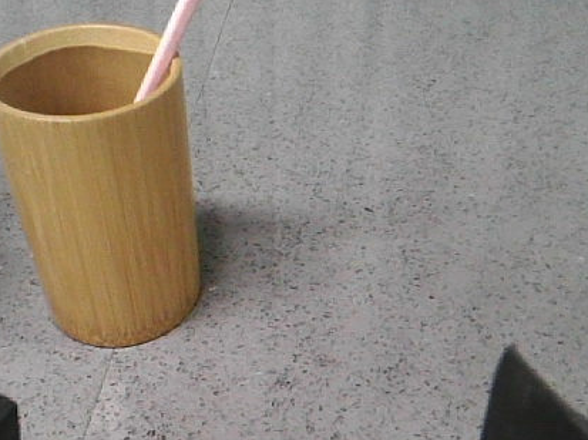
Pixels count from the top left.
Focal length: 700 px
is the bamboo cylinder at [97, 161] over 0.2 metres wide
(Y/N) N
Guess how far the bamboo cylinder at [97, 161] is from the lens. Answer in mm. 272 millimetres
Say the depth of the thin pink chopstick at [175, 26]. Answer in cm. 28.5 centimetres
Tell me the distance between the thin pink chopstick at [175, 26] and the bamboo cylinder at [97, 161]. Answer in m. 0.065 metres
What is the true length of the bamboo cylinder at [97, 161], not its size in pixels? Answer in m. 0.148 metres
